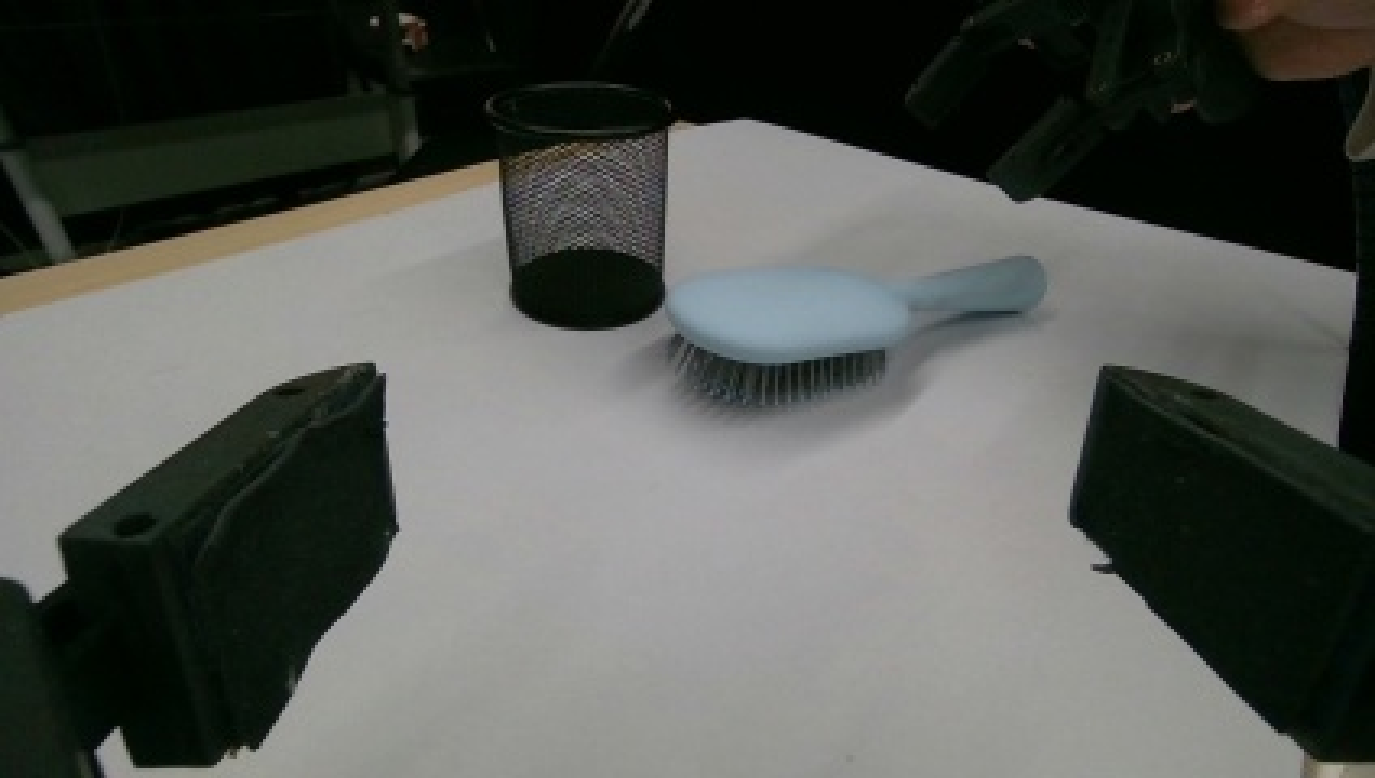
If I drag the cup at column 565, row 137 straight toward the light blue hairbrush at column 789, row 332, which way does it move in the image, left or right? Right
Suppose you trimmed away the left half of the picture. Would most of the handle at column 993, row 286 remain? Yes
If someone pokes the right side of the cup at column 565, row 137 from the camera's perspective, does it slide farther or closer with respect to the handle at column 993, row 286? Farther
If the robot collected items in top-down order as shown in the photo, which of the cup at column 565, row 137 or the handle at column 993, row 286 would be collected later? The handle
